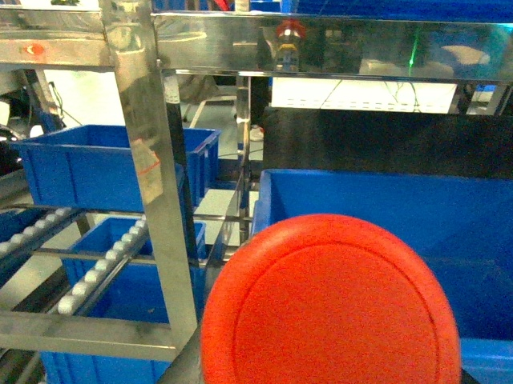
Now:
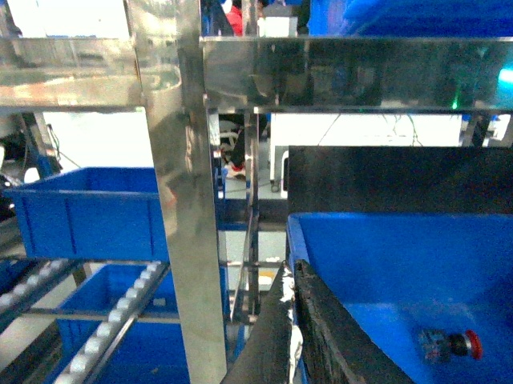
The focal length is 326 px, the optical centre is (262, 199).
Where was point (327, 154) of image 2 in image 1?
[298, 116]
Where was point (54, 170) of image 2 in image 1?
[57, 126]
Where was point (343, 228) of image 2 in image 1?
[311, 183]
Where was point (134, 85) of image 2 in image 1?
[103, 48]
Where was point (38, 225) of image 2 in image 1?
[42, 175]
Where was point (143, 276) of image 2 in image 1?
[138, 224]
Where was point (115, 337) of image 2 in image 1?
[110, 271]
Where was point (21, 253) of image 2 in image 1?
[29, 202]
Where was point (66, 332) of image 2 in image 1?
[72, 275]
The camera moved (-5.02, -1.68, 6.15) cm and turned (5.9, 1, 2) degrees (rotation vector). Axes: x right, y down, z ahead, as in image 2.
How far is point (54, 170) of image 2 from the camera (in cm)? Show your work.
Match in image 1: (57, 126)
Lens distortion: small
Without the rotation = (57, 126) rotated by (-5.9, -1, -2) degrees = (51, 167)
Parallax in x = 51 − 54 = -3 px, too small to triangulate
Estimated depth ≈ 106.8 cm
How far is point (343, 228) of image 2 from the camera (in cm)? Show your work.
Match in image 1: (311, 183)
Lens distortion: small
Without the rotation = (311, 183) rotated by (-5.9, -1, -2) degrees = (305, 215)
Parallax in x = 305 − 343 = -38 px
Pixels from centre = 305 − 262 = 43 px
Depth = (focal length × move right − pixels from centre × move ahead) ÷ parallax = (326 × (-5.02) − 43 × 6.15) ÷ (-38) = (-1636.52 − 264.45) ÷ (-38) = -1900.97 ÷ (-38) = 50.0 cm
